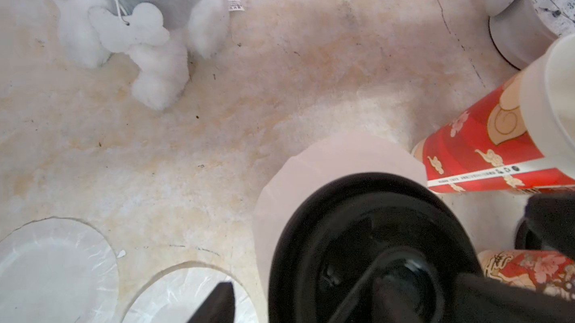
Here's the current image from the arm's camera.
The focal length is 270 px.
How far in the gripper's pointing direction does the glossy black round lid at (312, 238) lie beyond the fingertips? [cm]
1.0
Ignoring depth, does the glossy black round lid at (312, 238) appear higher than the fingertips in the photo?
yes
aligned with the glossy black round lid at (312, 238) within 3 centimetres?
yes
